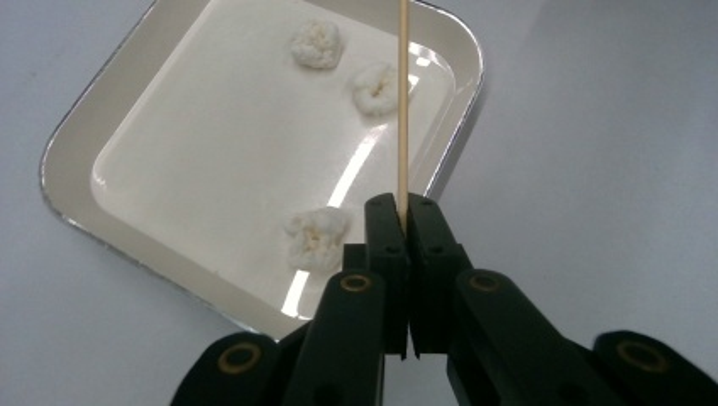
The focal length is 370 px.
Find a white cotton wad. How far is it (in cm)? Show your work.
Pixel: (317, 39)
Edges: (292, 44), (341, 44)
Apparent span = 341 - 292 = 49 px
Real span ≈ 2.2 cm
Depth = focal length · real span / apparent span = 370 · 2.2 / 49 = 16.6 cm
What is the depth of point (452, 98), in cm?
16.3
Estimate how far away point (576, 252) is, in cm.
14.6
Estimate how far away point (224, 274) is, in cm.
15.1
